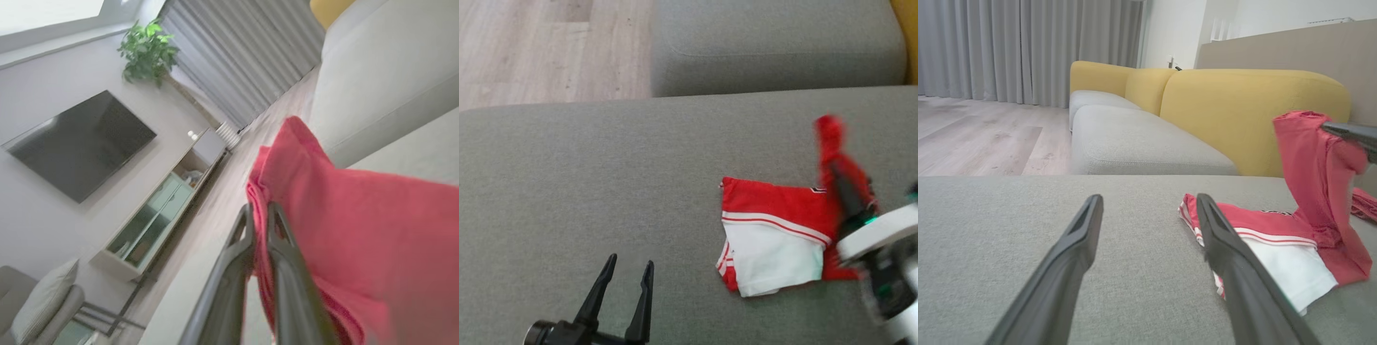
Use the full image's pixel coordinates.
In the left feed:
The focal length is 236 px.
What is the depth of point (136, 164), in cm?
254.8
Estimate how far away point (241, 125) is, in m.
4.200
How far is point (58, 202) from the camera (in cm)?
191.1
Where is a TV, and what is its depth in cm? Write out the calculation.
Position in the image: (79, 144)
Edge pixels: (56, 115), (110, 176)
Apparent size = √((110 − 56)² + (176 − 115)²) = 81 px
Real size ≈ 73.0 cm
Distance from the camera = focal length × real size ÷ apparent size = 236 × 73.0 ÷ 81 = 212.7 cm
